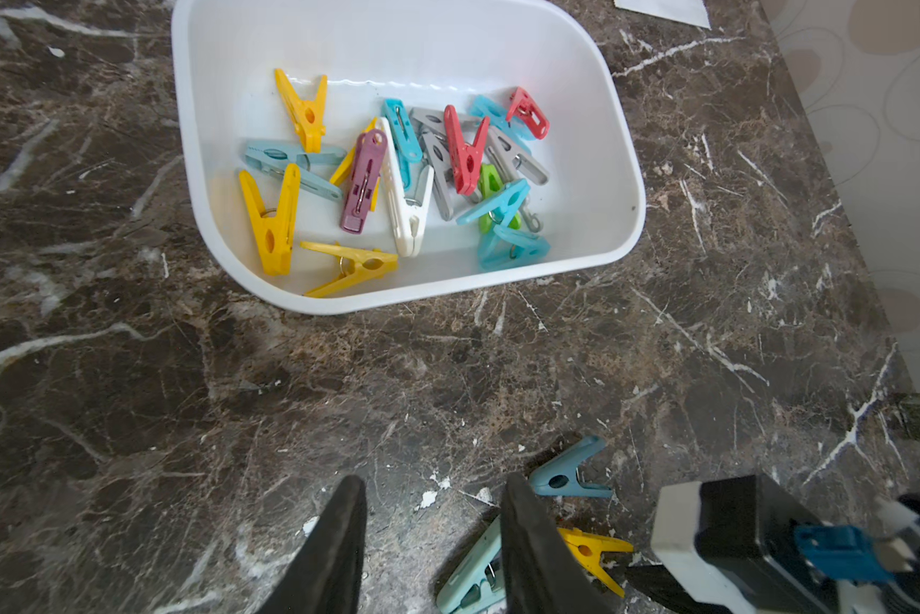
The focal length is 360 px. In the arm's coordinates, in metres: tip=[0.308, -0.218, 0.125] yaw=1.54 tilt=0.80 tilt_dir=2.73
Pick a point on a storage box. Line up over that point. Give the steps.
Storage box: pixel (368, 33)
Going straight down, the gripper lands at: (359, 445)
Offset right in the picture ≈ -0.012 m (as if seen from straight overhead; perspective puts the point's pixel right of the landing spot)
Offset up in the picture ≈ 0.218 m
Picture right, in the arm's axes = (cos(yaw), sin(yaw)) = (cos(1.54), sin(1.54)) = (0.031, 1.000)
Picture up, in the arm's axes = (-sin(yaw), cos(yaw)) = (-1.000, 0.031)
Move = offset right · picture right + offset up · picture up = -0.012 · (0.031, 1.000) + 0.218 · (-1.000, 0.031) = (-0.218, -0.005) m
New position = tip + move = (0.308, -0.218) + (-0.218, -0.005) = (0.090, -0.223) m
Length of the move = √((-0.218)² + (-0.005)²) = 0.218 m
Lined up already (within 0.02 m)? 0.218 ≥ 0.02, so no
